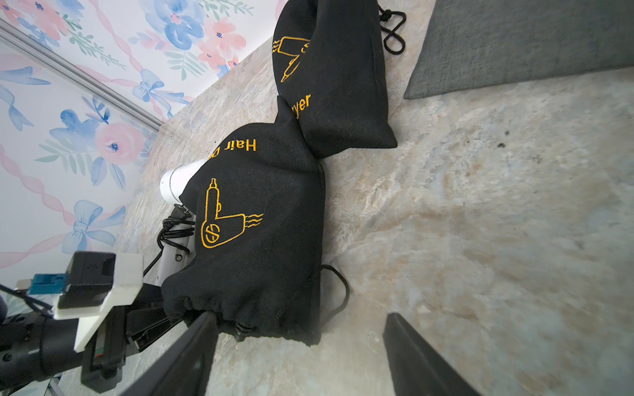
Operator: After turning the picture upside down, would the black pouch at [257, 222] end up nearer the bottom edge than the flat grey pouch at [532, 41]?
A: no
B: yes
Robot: A
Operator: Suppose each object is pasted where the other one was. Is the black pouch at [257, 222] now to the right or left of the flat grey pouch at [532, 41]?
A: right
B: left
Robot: A
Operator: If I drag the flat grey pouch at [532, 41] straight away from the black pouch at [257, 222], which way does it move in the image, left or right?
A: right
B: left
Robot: A
